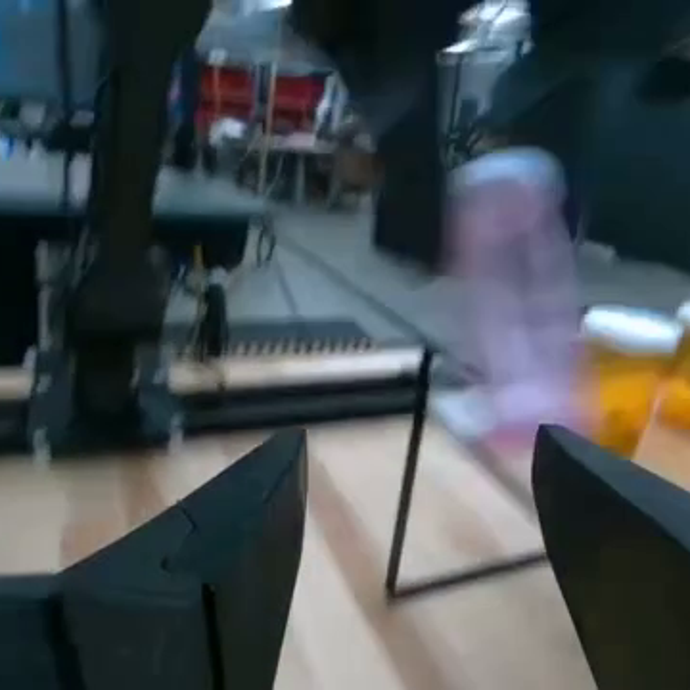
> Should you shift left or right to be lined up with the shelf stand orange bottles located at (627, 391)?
right
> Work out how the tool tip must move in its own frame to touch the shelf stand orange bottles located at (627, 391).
0.119 m to the right, then 0.072 m down, then 0.182 m forward
